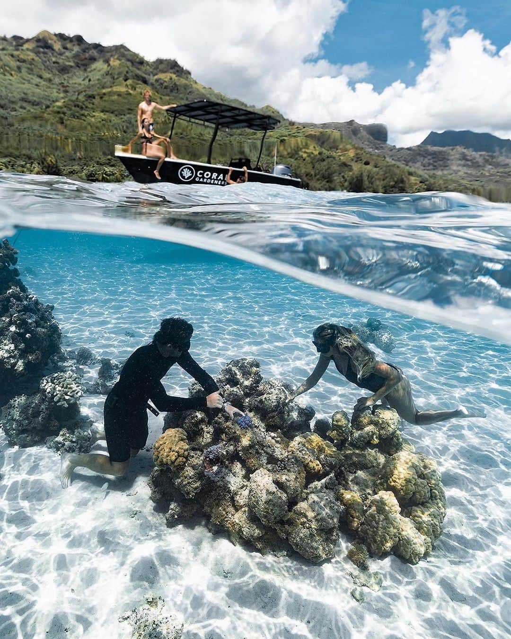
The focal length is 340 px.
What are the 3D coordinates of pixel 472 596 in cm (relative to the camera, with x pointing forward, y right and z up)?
(495, 316, -402)

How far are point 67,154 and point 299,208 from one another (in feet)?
47.3

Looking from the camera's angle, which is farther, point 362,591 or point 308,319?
point 308,319

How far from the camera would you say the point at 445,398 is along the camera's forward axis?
1099 centimetres

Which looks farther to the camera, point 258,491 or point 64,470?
point 64,470

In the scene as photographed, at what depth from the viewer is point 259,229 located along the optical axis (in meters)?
9.61

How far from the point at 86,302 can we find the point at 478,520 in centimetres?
2022

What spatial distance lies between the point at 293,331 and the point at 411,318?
8.55m

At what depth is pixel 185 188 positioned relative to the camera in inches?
460

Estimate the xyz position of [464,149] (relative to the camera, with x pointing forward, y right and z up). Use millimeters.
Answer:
(13555, 8317, 6773)

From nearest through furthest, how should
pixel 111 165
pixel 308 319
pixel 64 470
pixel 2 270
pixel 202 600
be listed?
1. pixel 202 600
2. pixel 64 470
3. pixel 2 270
4. pixel 111 165
5. pixel 308 319

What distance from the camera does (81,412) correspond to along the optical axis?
908cm

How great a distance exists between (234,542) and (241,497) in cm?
63

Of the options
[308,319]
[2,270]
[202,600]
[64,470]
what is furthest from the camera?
[308,319]

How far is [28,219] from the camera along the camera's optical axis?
508 inches

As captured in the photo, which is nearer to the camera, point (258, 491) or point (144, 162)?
point (258, 491)

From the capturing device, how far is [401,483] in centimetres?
581

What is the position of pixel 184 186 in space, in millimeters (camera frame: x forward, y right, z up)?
(12109, -2533, 4738)

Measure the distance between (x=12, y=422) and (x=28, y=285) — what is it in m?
25.4

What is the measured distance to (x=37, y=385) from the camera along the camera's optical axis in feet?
31.8

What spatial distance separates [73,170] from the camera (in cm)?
1410

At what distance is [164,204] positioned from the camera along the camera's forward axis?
10.6 m

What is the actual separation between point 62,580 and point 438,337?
1819cm
